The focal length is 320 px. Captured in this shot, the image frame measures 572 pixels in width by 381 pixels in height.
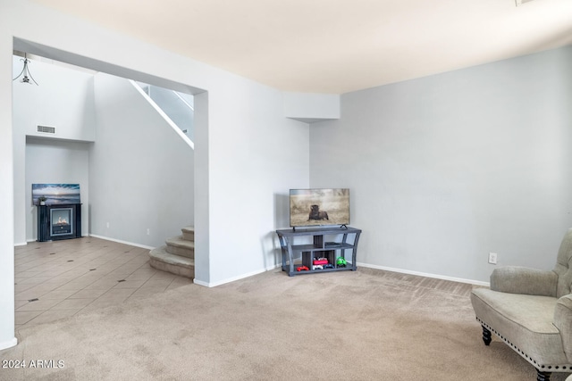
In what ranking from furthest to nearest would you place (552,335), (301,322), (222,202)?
(222,202) → (301,322) → (552,335)

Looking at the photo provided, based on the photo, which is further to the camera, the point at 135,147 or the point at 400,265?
the point at 135,147

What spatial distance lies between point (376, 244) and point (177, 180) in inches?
143

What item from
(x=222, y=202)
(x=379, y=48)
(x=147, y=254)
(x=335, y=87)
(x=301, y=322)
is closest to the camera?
(x=301, y=322)

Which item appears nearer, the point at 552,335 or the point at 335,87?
the point at 552,335

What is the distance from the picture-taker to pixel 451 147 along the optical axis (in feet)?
13.4

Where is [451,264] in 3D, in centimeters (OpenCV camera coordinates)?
(214, 96, 407)

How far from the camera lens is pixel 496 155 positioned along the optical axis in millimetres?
3779

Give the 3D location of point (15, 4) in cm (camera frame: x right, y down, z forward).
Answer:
(-205, -142, 240)

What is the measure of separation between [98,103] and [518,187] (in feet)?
27.7

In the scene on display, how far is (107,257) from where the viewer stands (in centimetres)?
552

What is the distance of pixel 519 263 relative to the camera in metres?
3.62

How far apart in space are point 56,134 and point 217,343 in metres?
6.97

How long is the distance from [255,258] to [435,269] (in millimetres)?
2447

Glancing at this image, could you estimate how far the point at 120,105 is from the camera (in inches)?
272

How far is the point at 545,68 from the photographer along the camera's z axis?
3498 millimetres

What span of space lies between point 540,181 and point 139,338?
171 inches

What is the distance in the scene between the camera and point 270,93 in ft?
15.6

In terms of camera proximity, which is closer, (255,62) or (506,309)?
(506,309)

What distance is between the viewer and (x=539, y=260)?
3.52 m

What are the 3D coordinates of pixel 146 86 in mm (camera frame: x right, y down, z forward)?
(-2907, -2173, 6559)

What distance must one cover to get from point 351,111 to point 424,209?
1867 mm

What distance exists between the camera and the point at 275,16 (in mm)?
2703
